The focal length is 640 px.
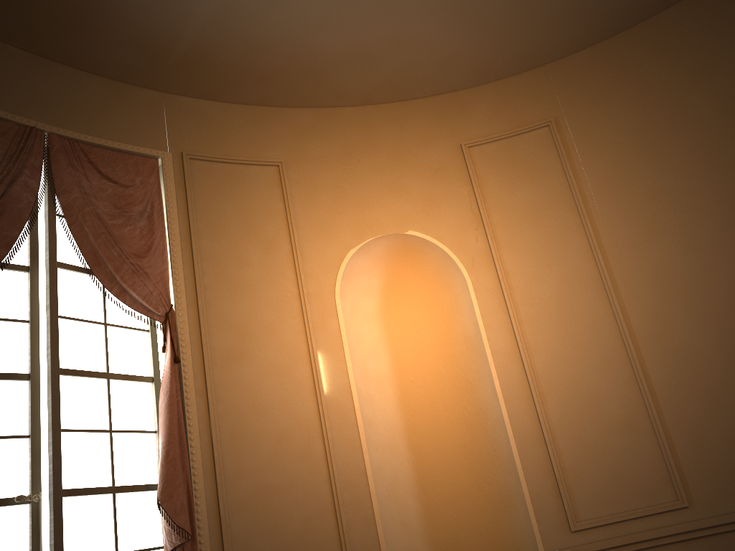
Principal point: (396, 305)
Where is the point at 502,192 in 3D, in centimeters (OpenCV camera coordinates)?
(77, -82, 464)

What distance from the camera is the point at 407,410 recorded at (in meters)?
4.51

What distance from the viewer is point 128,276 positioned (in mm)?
3625

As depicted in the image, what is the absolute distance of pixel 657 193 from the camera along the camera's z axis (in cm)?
433

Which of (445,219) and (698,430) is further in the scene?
(445,219)

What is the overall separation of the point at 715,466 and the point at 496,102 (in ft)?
9.76

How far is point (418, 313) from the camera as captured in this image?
4763mm

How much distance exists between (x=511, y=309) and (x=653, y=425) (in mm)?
1146

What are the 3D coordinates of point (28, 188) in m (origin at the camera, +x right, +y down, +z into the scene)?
(-2.01, -0.64, 3.47)

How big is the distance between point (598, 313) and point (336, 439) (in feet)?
6.25

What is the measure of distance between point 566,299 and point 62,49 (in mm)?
3540

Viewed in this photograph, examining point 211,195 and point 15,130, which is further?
point 211,195

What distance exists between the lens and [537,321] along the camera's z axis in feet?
14.1

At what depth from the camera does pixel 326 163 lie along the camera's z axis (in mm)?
4633

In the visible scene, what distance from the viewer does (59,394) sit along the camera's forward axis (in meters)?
3.25

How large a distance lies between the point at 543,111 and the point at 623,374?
6.72 ft

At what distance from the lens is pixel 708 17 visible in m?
4.41

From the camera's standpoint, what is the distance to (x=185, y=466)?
3.37 metres

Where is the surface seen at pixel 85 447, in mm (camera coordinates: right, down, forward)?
(-1606, 734, 3278)

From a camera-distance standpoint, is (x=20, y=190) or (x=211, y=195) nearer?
(x=20, y=190)

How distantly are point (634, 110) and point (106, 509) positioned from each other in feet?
13.8

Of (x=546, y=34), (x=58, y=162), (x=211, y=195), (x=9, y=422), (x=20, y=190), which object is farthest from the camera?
(x=546, y=34)

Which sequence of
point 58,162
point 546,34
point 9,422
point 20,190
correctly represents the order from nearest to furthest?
point 9,422 → point 20,190 → point 58,162 → point 546,34
